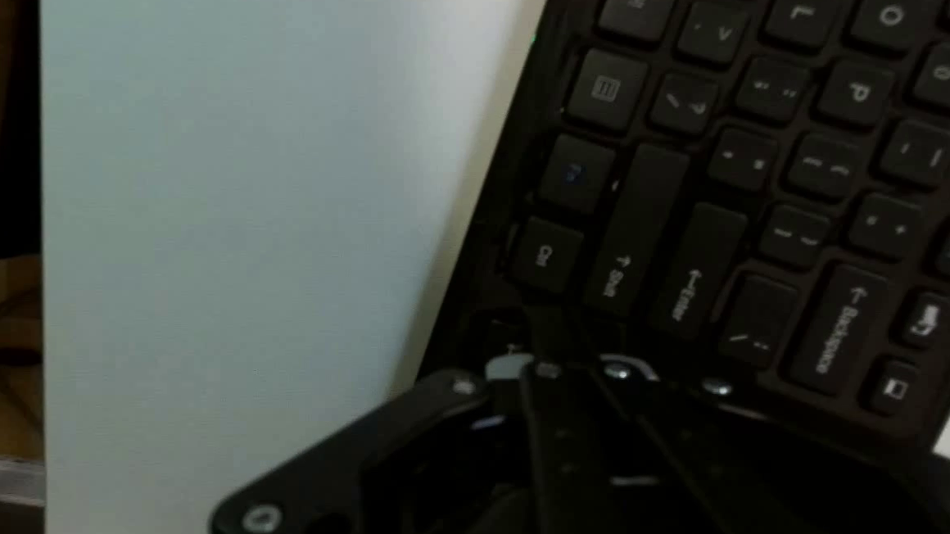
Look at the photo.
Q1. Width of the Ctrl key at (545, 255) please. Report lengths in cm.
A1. 1.8

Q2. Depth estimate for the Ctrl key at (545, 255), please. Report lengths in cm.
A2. 16.9

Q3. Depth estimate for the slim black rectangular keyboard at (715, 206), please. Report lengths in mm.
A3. 159

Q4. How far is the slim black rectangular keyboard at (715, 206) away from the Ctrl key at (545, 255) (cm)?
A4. 4.6

